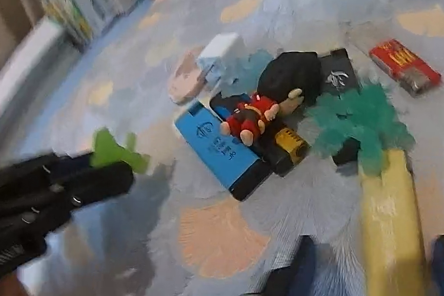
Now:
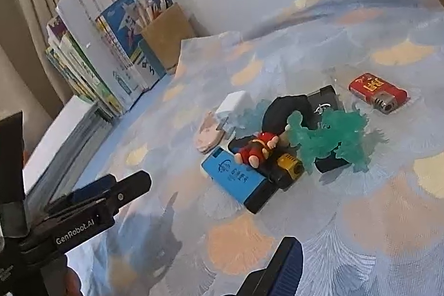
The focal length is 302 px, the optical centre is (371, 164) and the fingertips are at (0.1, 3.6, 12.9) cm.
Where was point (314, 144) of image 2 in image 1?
[327, 125]
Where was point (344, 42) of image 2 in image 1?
out of view
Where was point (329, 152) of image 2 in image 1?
[345, 138]
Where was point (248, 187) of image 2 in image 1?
[235, 167]
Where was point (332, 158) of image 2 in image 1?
[348, 147]
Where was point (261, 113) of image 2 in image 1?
[257, 68]
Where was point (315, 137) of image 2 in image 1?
[329, 116]
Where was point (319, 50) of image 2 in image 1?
out of view
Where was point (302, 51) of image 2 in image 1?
out of view
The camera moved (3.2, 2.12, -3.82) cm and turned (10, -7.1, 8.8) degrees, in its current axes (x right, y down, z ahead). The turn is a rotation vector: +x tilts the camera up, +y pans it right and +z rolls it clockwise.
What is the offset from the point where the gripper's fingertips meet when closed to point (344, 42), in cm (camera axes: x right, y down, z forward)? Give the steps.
In image 1: out of view, so can't triangulate
Depth by eye ≈ 28.1 cm
Right of the camera ≈ -2.7 cm
Down from the camera ≈ -12.1 cm
Offset = (right, down, depth) - fingertips = (-2.7, -12.1, 28.1) - (0.1, 3.6, 12.9) = (-2.8, -15.7, 15.2) cm
Between the fingers? no
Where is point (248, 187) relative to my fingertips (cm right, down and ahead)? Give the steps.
In image 1: (235, 167)
Lens distortion: noticeable, but triangulation still works here
Without the rotation = (235, 167) rotated by (-10, 7.1, -8.8) degrees = (281, 236)
Shift in y = 236 - 187 = 49 px
Pixels from centre = 236 - 164 = 72 px
Depth = (focal length × move down - pixels from centre × move ahead) / shift = (302 × 2.12 - 72 × (-3.82)) / 49 = (640.24 - (-275.04)) / 49 = 915.28 / 49 = 18.7 cm
Right of the camera ≈ -8.2 cm
Down from the camera ≈ 1.6 cm
Offset = (right, down, depth) - fingertips = (-8.2, 1.6, 18.7) - (0.1, 3.6, 12.9) = (-8.3, -2.0, 5.8) cm
Between the fingers? no
